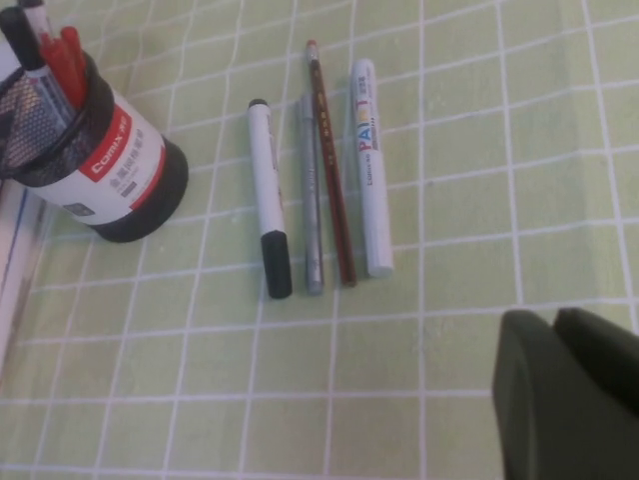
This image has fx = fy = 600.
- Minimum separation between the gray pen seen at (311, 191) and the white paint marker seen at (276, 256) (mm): 10 mm
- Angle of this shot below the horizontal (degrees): 55 degrees
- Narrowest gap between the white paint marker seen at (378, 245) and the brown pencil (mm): 10 mm
